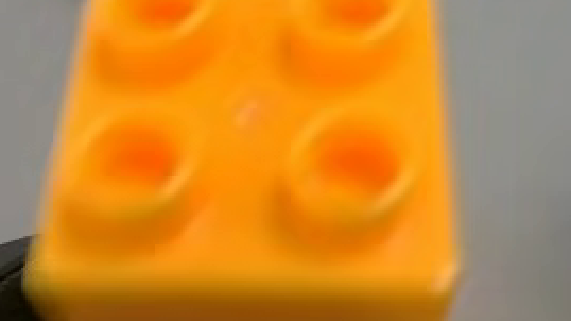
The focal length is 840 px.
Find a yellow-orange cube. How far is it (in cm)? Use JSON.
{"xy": [245, 262], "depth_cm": 6.5}
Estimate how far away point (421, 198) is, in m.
0.068
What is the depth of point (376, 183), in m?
0.070
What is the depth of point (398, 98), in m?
0.074
